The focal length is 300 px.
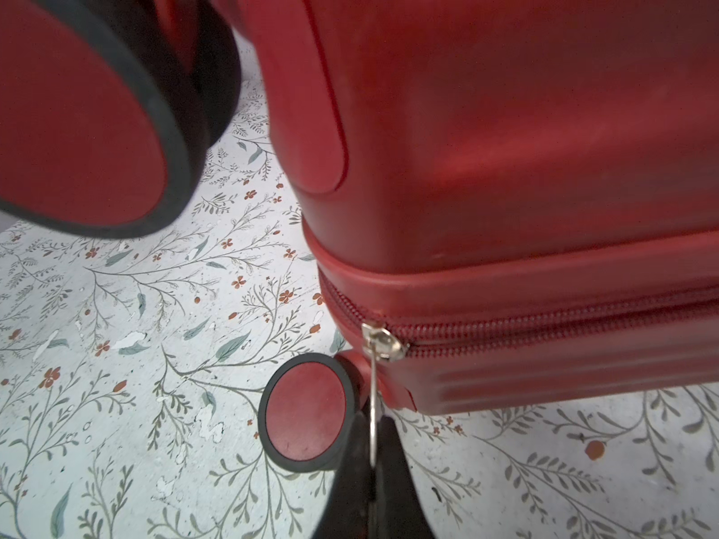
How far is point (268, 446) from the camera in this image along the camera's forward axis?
0.17 meters

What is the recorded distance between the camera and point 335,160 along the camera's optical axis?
58 mm

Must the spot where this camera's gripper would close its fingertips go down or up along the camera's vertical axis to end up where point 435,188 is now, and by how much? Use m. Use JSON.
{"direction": "up", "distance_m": 0.064}

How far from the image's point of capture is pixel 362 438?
8.2cm

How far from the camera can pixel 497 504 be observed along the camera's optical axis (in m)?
0.16

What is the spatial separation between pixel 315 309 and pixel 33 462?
0.776 ft

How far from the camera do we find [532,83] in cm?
4.9

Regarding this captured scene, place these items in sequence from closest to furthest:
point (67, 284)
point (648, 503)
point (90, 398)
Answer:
point (648, 503)
point (90, 398)
point (67, 284)

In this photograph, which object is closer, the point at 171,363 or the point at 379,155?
the point at 379,155

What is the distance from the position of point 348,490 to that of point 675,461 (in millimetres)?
189

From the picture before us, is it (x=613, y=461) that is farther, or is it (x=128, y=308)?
(x=128, y=308)

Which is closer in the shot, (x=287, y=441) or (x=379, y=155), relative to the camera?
(x=379, y=155)

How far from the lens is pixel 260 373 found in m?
0.24

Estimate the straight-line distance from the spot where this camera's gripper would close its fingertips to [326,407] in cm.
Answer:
8.0

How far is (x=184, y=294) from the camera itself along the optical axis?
1.027 feet

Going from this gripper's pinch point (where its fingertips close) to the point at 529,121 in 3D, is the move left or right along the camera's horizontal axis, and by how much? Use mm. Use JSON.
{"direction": "right", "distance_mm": 26}

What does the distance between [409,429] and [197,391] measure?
16.7cm

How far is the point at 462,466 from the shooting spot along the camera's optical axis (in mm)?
171

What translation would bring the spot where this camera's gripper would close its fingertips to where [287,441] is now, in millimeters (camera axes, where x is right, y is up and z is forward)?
(-43, -37, 70)

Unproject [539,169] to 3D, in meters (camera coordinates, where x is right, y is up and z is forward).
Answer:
(0.035, 0.018, 0.056)

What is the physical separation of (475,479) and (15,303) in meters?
0.52

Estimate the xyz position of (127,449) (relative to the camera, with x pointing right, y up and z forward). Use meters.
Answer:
(-0.169, -0.122, 0.229)

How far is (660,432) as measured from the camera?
0.16 meters

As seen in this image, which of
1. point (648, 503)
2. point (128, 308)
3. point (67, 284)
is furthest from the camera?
point (67, 284)

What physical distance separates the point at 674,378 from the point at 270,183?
1.331ft

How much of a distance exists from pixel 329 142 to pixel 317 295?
220 mm

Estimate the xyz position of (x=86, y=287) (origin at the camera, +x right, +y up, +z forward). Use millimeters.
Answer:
(-313, -19, 361)
